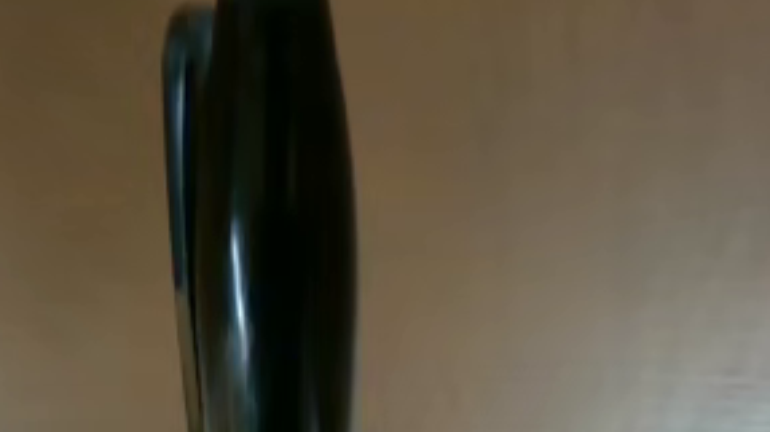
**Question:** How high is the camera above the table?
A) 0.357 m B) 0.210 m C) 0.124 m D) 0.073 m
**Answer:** B) 0.210 m

